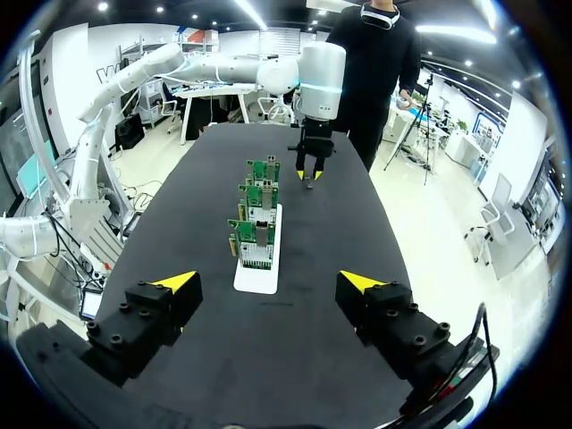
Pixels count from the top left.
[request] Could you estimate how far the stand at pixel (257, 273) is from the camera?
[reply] 340 mm
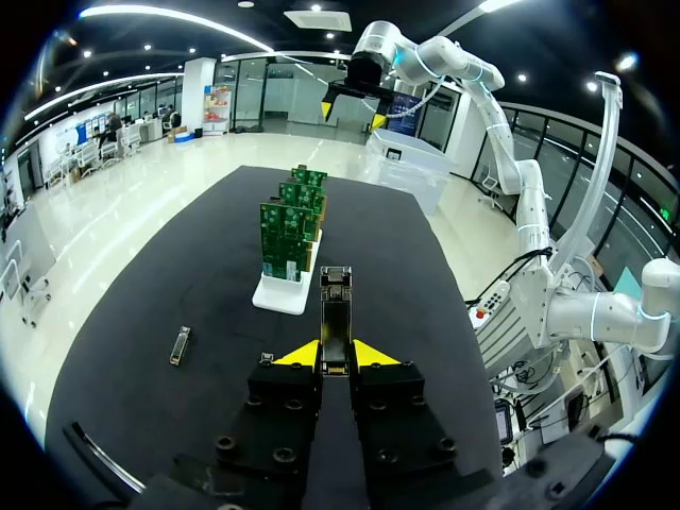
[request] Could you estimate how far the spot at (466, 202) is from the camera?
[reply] 3617 mm
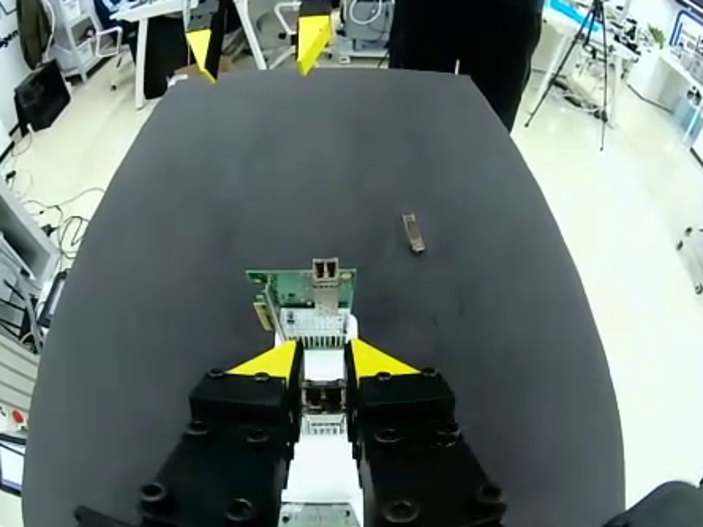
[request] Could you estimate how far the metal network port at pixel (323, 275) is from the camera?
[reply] 185 mm
